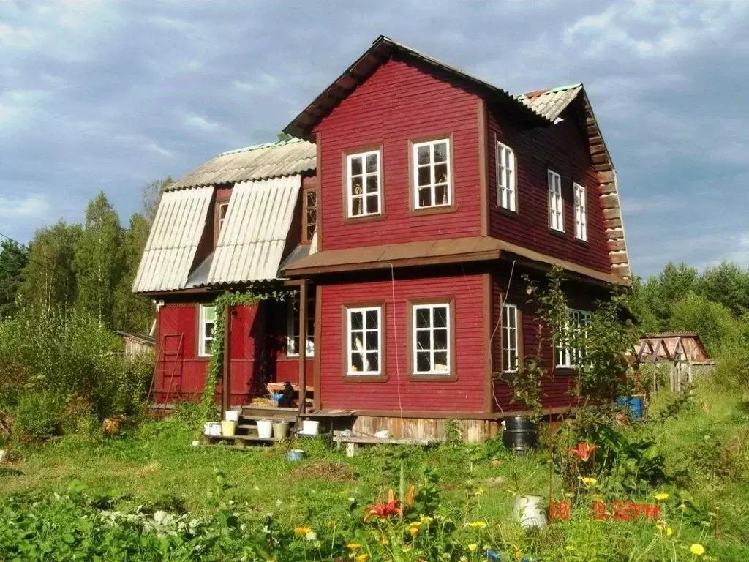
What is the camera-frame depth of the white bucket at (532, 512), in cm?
642.6
